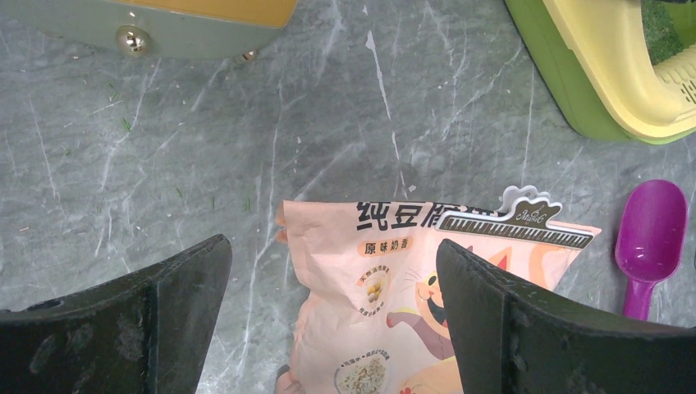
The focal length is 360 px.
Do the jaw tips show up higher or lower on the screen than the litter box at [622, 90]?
Lower.
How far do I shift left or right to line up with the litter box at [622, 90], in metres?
Right 0.27 metres.
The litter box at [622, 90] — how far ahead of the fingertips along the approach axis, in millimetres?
Approximately 218 millimetres.
